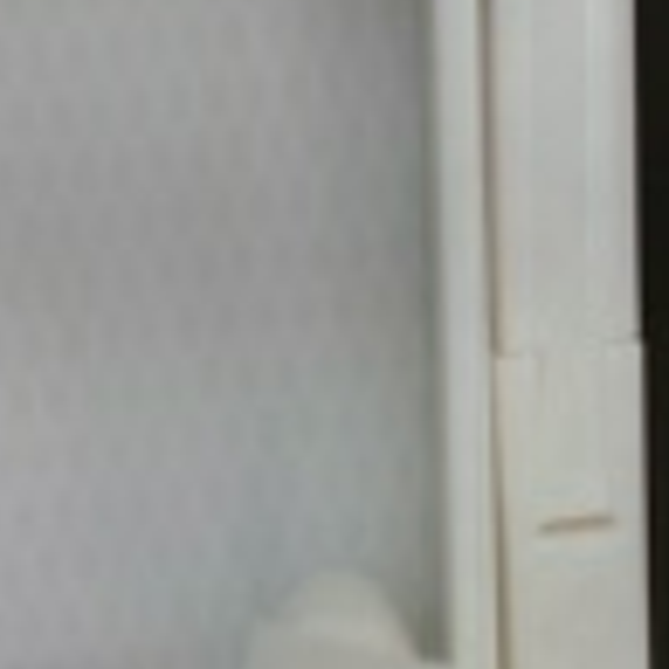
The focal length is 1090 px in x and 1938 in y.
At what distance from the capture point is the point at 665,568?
7.50 inches

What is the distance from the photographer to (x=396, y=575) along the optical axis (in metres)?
0.189

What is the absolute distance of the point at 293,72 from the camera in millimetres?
186

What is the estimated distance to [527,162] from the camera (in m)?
0.164

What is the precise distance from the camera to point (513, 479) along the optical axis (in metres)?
0.165

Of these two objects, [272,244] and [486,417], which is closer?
[486,417]

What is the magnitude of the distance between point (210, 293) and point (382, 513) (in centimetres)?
3.7

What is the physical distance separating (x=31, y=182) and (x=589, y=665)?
4.05 inches

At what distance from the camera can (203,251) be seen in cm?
18.7

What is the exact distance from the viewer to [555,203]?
6.46 inches

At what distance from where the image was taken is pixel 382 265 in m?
0.187

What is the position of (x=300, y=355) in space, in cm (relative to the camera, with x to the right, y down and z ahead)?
(-0.6, 0.2, 18.8)

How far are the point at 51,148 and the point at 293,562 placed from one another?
5.7cm

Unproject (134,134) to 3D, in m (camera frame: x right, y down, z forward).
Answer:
(-0.034, -0.019, 0.187)

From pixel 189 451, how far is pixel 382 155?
44mm

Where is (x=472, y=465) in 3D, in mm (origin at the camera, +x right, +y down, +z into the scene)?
(21, 11, 165)

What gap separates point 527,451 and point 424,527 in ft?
0.093

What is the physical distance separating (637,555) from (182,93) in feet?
0.282

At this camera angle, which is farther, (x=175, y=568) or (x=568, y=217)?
(x=175, y=568)

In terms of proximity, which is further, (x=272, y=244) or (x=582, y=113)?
(x=272, y=244)

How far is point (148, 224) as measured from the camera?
7.36 inches
